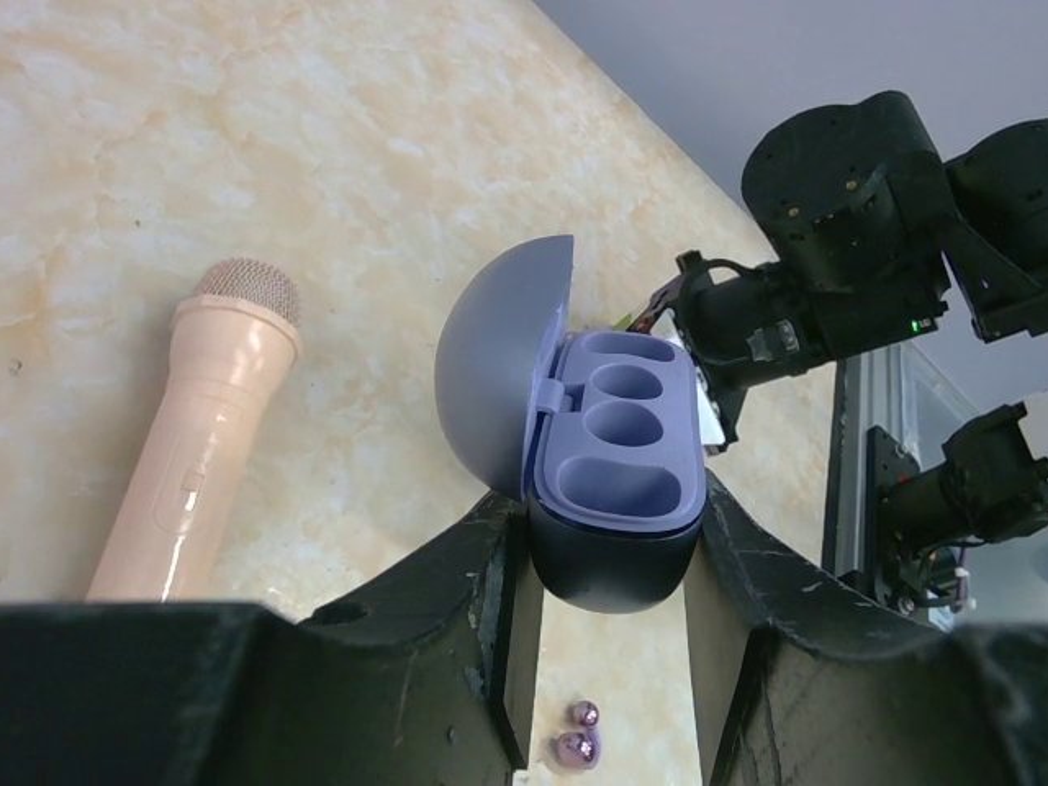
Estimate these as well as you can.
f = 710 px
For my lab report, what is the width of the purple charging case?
Best guess: 6.1 centimetres.
